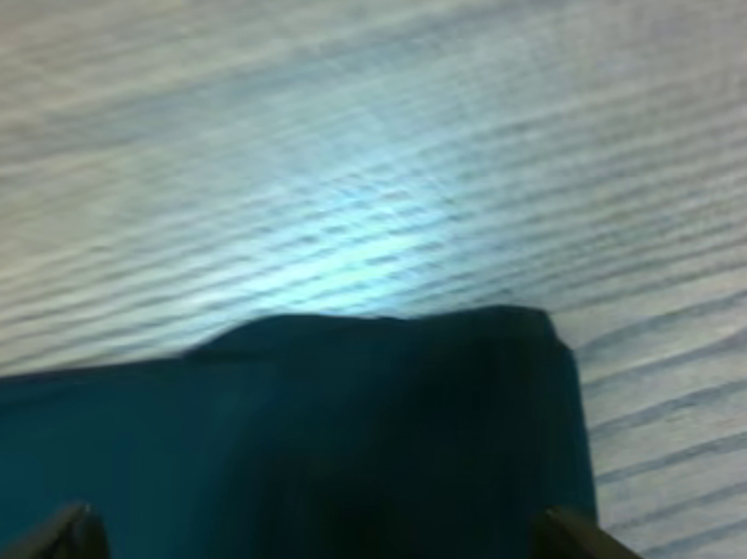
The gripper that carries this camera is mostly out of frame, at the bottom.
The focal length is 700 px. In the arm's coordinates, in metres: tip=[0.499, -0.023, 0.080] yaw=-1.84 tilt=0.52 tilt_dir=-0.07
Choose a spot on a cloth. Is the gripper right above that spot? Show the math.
Cloth: at (316, 465)
Going straight down, the gripper lands at: (350, 451)
Error right in the image ≈ -0.009 m
Error up in the image ≈ -0.004 m
Image right, in the arm's axes = (cos(yaw), sin(yaw)) = (cos(-1.84), sin(-1.84)) = (-0.266, -0.964)
Image up, in the arm's axes = (-sin(yaw), cos(yaw)) = (0.964, -0.266)
Move = error right * image right + error up * image up = -0.009 * (-0.266, -0.964) + (-0.004) * (0.964, -0.266) = (-0.001, 0.010) m
Target = tip + move = (0.499, -0.023) + (-0.001, 0.010) = (0.498, -0.013) m
Length of the move = sqrt((-0.001)^2 + 0.010^2) = 0.010 m
Lined up (within 0.02 m)? 0.010 < 0.02, so yes
